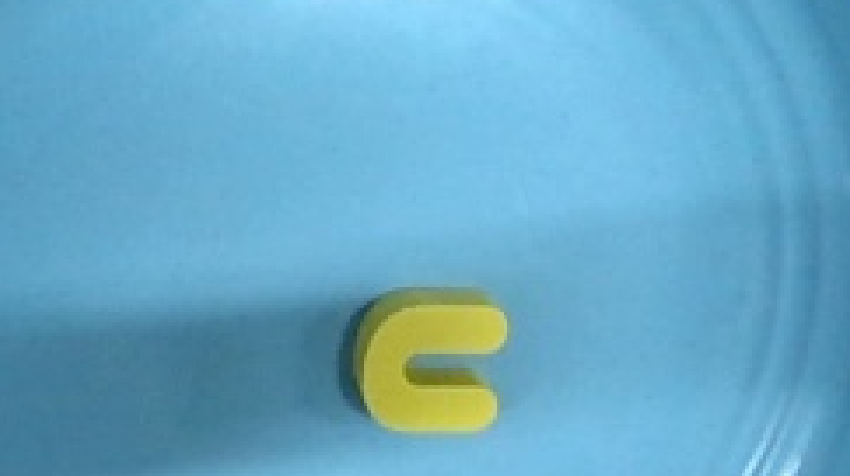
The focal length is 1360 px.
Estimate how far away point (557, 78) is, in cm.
22.5
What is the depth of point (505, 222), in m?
0.228
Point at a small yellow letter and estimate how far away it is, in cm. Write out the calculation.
Pixel: (390, 369)
Endpoints: (430, 288), (430, 432)
Size in pixels = 432 - 288 = 144 px
Physical size ≈ 2.4 cm
Distance = focal length * physical size / size in pixels = 1360 * 2.4 / 144 = 22.7 cm
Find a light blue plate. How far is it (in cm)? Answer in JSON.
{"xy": [19, 92], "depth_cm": 20.8}
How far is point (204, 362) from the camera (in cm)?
22.4
